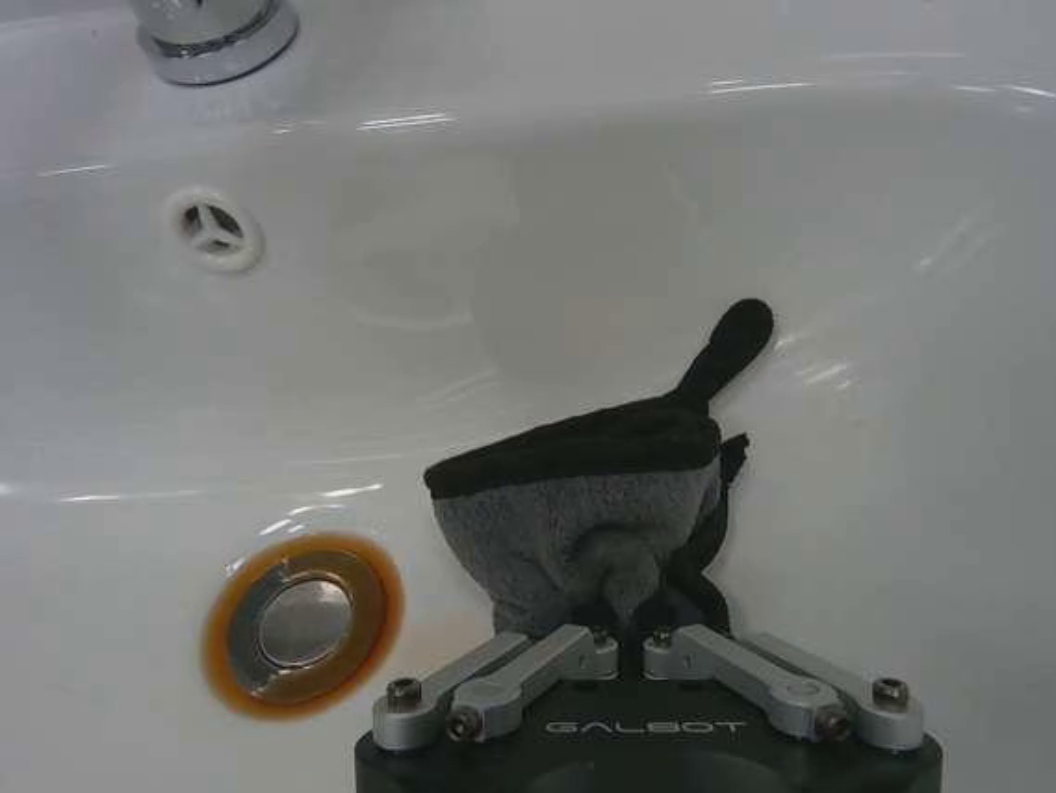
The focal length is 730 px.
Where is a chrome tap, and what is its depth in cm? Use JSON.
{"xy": [212, 32], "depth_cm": 22.3}
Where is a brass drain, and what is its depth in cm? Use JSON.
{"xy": [303, 623], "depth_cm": 25.2}
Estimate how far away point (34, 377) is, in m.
0.267
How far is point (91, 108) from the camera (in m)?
0.227
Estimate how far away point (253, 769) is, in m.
0.231
